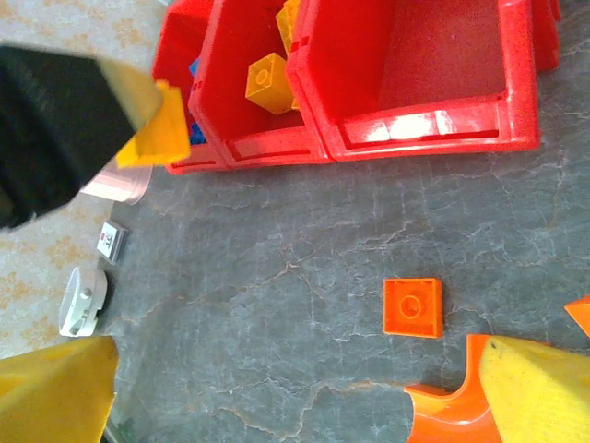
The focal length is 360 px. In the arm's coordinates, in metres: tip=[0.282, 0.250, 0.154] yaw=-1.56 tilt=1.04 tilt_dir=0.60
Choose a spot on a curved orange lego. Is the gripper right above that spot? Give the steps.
Curved orange lego: at (447, 417)
Where the gripper would land: (469, 350)
Offset right in the picture ≈ -0.018 m
Offset up in the picture ≈ -0.033 m
Picture right, in the arm's axes = (cos(yaw), sin(yaw)) = (cos(-1.56), sin(-1.56)) = (0.011, -1.000)
Picture up, in the arm's axes = (-sin(yaw), cos(yaw)) = (1.000, 0.011)
Move = offset right * picture right + offset up * picture up = -0.018 * (0.011, -1.000) + (-0.033) * (1.000, 0.011) = (-0.033, 0.018) m
Target = tip + move = (0.282, 0.250) + (-0.033, 0.018) = (0.249, 0.268) m
Length of the move = sqrt((-0.033)^2 + 0.018^2) = 0.038 m
Lined up (within 0.02 m)? 0.038 >= 0.02, so no
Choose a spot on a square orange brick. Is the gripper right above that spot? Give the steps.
Square orange brick: at (412, 300)
Where the gripper would land: (469, 350)
Offset right in the picture ≈ -0.031 m
Offset up in the picture ≈ 0.027 m
Picture right, in the arm's axes = (cos(yaw), sin(yaw)) = (cos(-1.56), sin(-1.56)) = (0.011, -1.000)
Picture up, in the arm's axes = (-sin(yaw), cos(yaw)) = (1.000, 0.011)
Move = offset right * picture right + offset up * picture up = -0.031 * (0.011, -1.000) + 0.027 * (1.000, 0.011) = (0.027, 0.031) m
Target = tip + move = (0.282, 0.250) + (0.027, 0.031) = (0.309, 0.281) m
Length of the move = sqrt(0.027^2 + 0.031^2) = 0.041 m
Lined up (within 0.02 m)? 0.041 >= 0.02, so no
